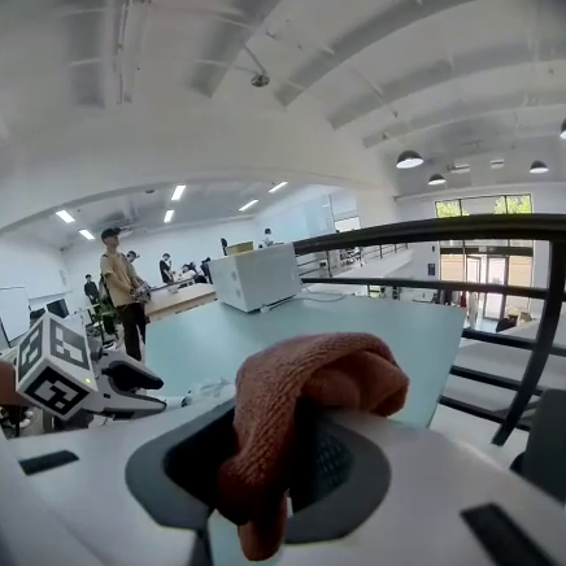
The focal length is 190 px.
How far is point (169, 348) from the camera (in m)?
0.633
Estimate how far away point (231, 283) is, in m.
0.845
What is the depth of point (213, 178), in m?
2.545
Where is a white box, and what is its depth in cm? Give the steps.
Location: (262, 277)
Endpoints: (250, 252), (262, 305)
Apparent size = sqrt((262 - 250)^2 + (305 - 252)^2) = 54 px
True size: about 22.6 cm
Depth = focal length * true size / apparent size = 190 * 22.6 / 54 = 79.5 cm
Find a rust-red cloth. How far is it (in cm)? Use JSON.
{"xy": [352, 371], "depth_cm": 9.5}
